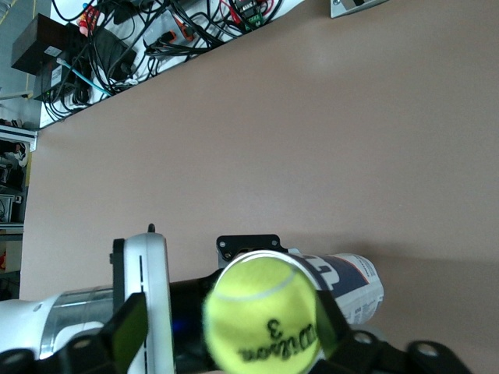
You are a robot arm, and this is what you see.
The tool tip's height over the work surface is 228 millimetres.
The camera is 357 millimetres above the work surface.
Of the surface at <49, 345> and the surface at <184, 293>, the surface at <184, 293> is lower.
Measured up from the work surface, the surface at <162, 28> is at 35 millimetres.
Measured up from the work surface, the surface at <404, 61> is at 0 millimetres.
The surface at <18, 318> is 274 millimetres above the work surface.
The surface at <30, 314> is 269 millimetres above the work surface.
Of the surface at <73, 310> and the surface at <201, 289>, the surface at <73, 310> is higher.
